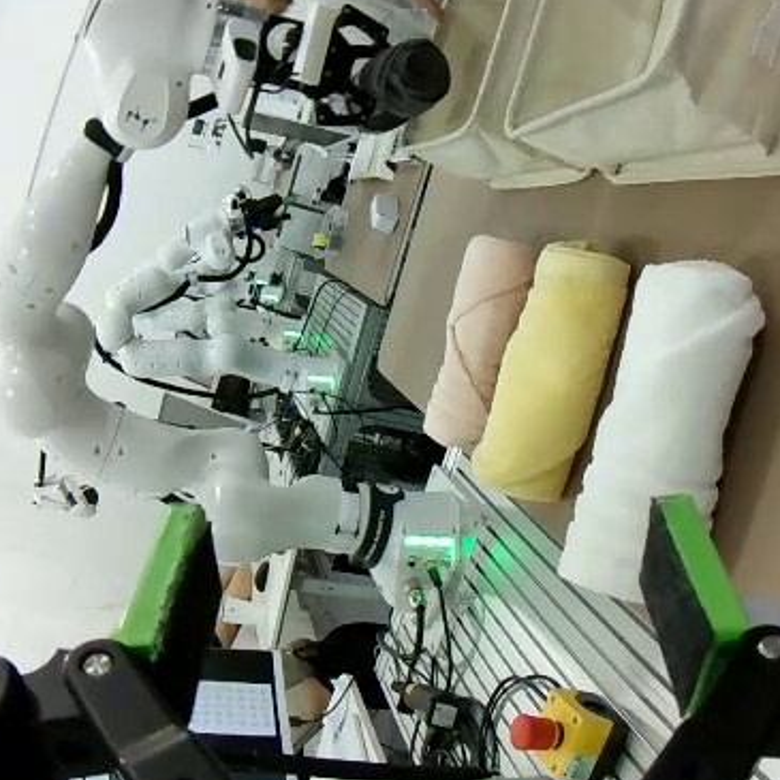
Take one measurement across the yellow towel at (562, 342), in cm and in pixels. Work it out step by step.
True size ≈ 21.1 cm
Endpoints: (515, 496), (591, 249)
Size in the image = √((591 − 515)² + (496 − 249)²) = 258 px
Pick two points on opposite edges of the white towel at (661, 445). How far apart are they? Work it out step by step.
True size ≈ 20.9 cm
Endpoints: (619, 598), (712, 264)
Size in the image = √((712 − 619)² + (598 − 264)²) = 347 px
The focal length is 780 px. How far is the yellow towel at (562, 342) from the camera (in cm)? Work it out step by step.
Distance = focal length × true size ÷ size in the image = 780 × 21.1 ÷ 258 = 63.8 cm
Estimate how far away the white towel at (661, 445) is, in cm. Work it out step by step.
Distance = focal length × true size ÷ size in the image = 780 × 20.9 ÷ 347 = 47.0 cm
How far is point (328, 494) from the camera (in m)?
1.086
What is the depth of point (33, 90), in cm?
411.5
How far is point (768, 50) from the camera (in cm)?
43.6
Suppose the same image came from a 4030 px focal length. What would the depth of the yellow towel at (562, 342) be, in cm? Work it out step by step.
Distance = focal length × true size ÷ size in the image = 4030 × 21.1 ÷ 258 = 329.6 cm
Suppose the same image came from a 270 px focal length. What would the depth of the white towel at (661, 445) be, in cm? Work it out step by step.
Distance = focal length × true size ÷ size in the image = 270 × 20.9 ÷ 347 = 16.3 cm
